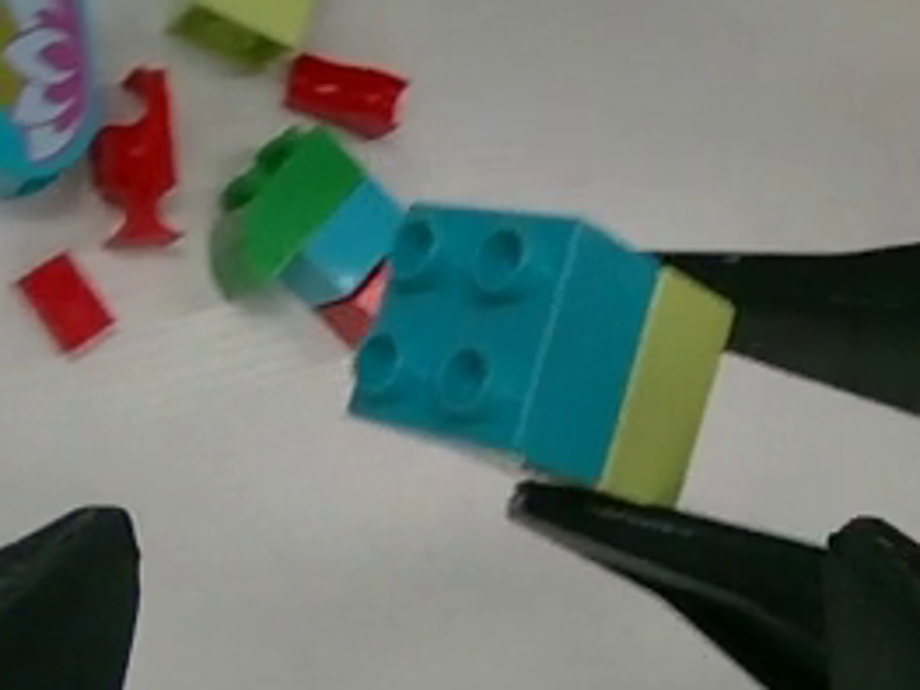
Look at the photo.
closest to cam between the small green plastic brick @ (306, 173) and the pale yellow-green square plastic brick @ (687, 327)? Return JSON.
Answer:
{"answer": "pale yellow-green square plastic brick"}
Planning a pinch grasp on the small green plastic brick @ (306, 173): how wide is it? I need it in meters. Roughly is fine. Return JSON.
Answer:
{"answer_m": 0.03}
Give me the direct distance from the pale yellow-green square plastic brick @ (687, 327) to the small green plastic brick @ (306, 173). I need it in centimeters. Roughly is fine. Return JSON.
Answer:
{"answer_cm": 21}
